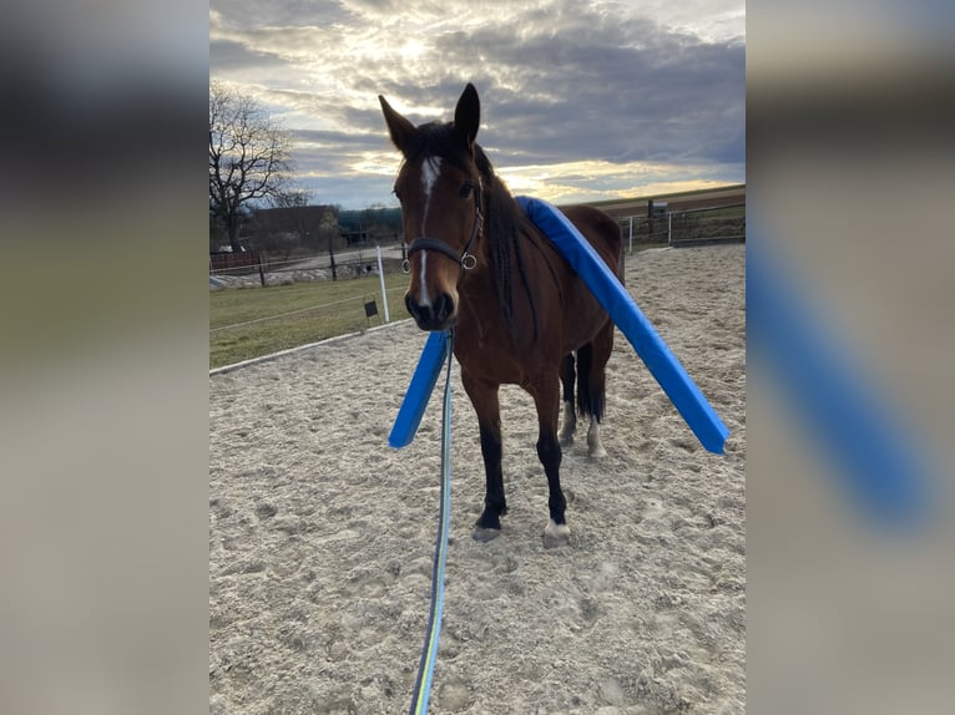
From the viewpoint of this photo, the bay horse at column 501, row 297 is 2.52 m away.
